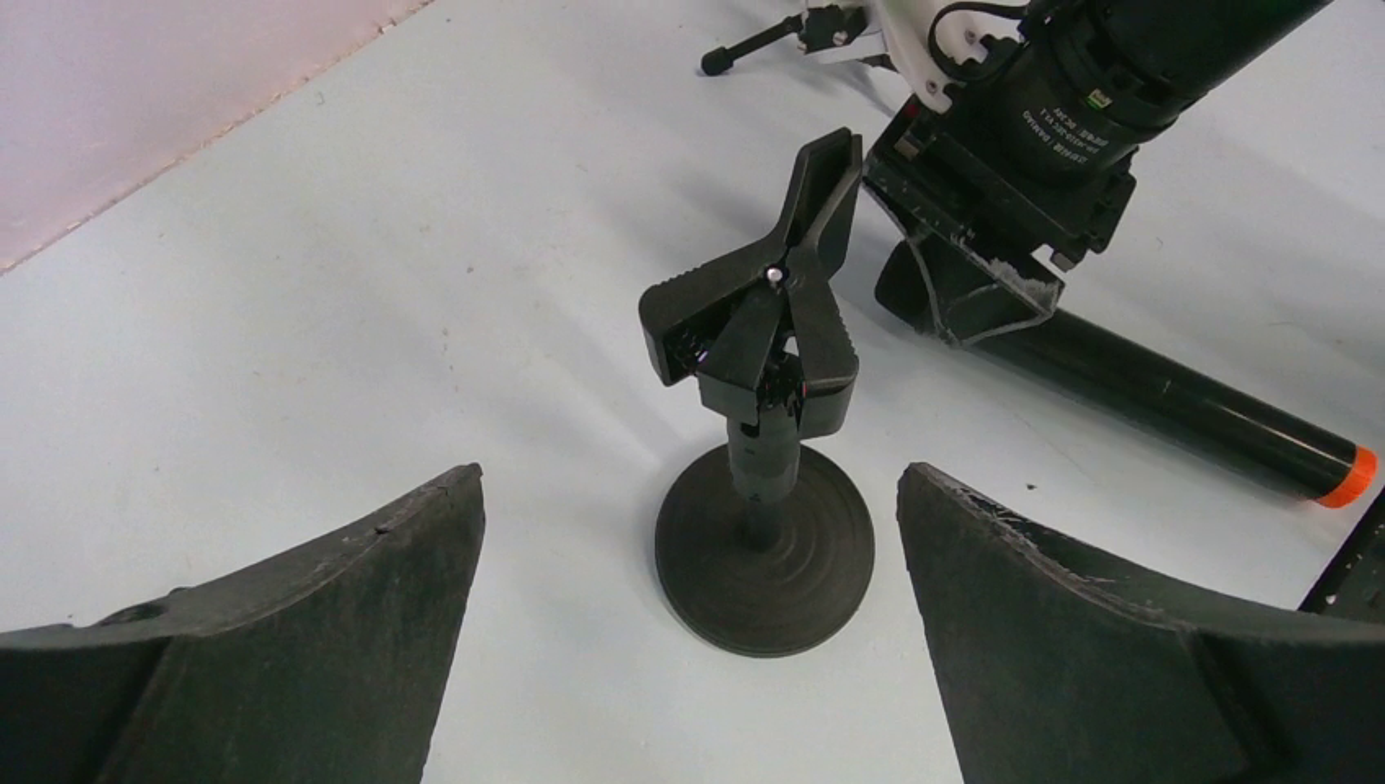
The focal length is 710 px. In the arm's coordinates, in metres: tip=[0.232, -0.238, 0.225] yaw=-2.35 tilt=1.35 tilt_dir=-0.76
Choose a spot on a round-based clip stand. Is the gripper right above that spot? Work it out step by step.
Round-based clip stand: pixel (765, 547)
Spot straight below the gripper: (734, 631)
Offset right in the image ≈ 0.016 m
Offset up in the image ≈ 0.038 m
Image right, in the arm's axes = (cos(yaw), sin(yaw)) = (cos(-2.35), sin(-2.35)) = (-0.703, -0.711)
Image up, in the arm's axes = (-sin(yaw), cos(yaw)) = (0.711, -0.703)
Move = offset right × image right + offset up × image up = 0.016 × (-0.703, -0.711) + 0.038 × (0.711, -0.703) = (0.016, -0.038) m
Target = tip + move = (0.232, -0.238) + (0.016, -0.038) = (0.248, -0.276) m
Length of the move = √(0.016² + (-0.038)²) = 0.041 m
Lined up (within 0.02 m)? 0.041 ≥ 0.02, so no
